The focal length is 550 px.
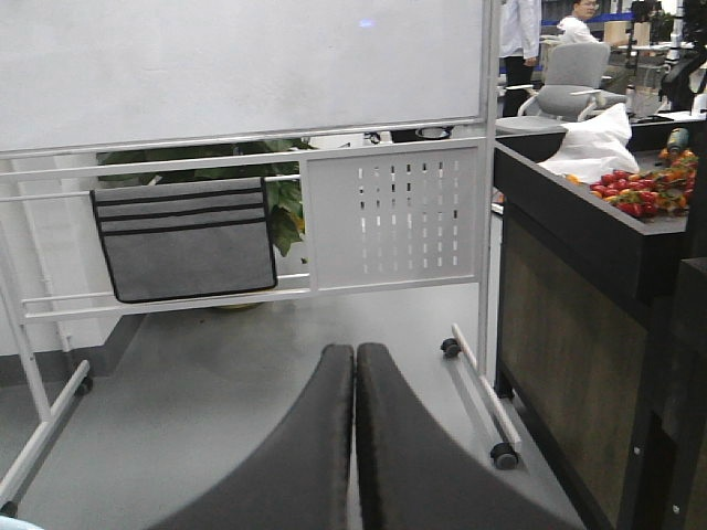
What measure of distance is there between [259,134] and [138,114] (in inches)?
10.48

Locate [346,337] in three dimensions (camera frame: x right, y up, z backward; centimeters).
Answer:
(-1.4, -31.8, -199.3)

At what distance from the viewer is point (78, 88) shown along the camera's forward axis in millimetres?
1199

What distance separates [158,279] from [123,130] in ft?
1.209

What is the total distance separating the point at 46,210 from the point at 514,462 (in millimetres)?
1474

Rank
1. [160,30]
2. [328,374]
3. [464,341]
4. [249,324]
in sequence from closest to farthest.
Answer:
1. [328,374]
2. [160,30]
3. [464,341]
4. [249,324]

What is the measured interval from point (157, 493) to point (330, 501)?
1.486 m

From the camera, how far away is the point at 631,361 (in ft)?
2.937

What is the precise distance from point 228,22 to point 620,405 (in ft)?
3.508

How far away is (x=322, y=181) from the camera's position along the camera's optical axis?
1.316 metres

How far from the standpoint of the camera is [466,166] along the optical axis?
1.327m

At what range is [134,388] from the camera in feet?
5.845

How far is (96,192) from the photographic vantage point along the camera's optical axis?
127.5 cm

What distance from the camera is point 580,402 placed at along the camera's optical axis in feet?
3.577

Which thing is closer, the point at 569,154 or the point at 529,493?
the point at 529,493

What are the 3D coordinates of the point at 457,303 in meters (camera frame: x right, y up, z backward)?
(0.431, -0.211, -2.187)

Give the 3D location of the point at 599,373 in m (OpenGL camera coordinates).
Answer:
(0.455, -0.225, -1.005)

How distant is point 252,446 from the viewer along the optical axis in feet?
4.871

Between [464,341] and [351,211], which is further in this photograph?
[464,341]

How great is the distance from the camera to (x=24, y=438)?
1586 millimetres

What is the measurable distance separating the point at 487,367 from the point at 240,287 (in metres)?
0.796

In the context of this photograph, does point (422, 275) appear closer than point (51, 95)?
No

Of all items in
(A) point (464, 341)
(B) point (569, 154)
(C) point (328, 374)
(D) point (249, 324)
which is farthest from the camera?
(D) point (249, 324)
